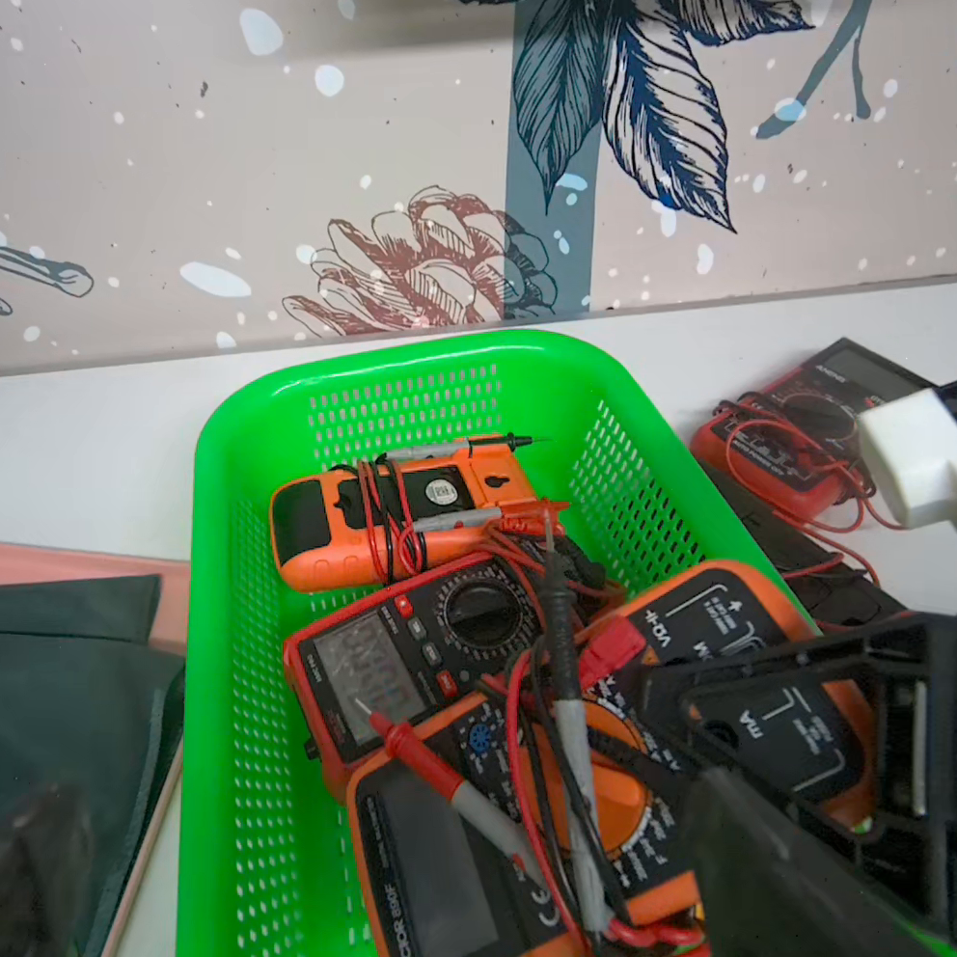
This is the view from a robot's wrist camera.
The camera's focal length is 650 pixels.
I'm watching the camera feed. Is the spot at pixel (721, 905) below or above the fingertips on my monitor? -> below
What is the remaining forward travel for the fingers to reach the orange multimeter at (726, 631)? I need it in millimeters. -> 95 millimeters
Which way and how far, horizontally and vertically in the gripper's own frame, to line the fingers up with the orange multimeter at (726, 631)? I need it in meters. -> 0.107 meters to the right, then 0.056 meters down
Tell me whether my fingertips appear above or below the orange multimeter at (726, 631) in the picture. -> below
